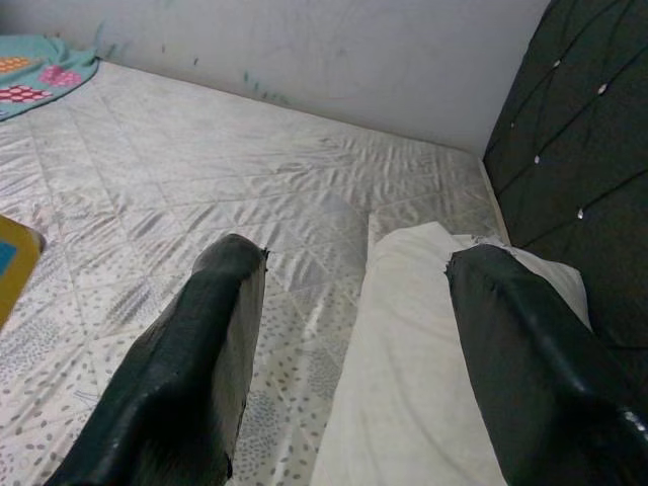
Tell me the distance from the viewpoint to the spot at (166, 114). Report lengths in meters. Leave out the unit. 1.196
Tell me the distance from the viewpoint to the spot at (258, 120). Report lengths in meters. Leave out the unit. 1.285
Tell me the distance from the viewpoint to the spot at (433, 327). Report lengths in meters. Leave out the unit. 0.474
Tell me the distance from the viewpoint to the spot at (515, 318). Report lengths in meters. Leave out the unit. 0.071
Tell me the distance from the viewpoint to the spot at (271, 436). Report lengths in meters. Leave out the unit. 0.493
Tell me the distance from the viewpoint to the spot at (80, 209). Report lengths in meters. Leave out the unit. 0.767
